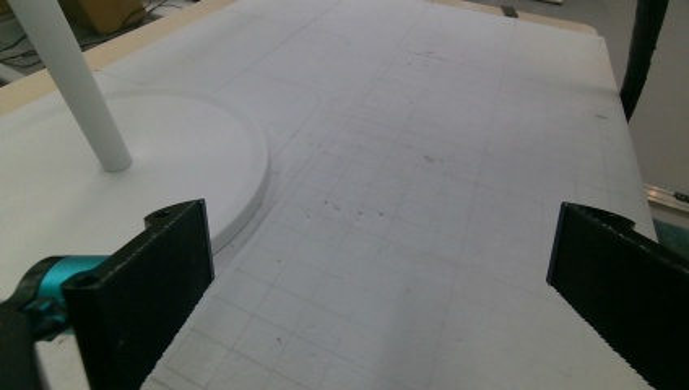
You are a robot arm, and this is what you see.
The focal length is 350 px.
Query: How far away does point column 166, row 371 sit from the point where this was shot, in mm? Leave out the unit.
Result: 165
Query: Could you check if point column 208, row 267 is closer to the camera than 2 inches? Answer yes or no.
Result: no
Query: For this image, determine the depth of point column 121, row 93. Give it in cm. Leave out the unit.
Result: 30.9
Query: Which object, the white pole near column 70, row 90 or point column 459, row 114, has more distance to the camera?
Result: point column 459, row 114
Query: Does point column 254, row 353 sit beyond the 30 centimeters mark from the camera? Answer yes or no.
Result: no
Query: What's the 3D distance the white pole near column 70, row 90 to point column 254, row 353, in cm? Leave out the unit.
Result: 17.9
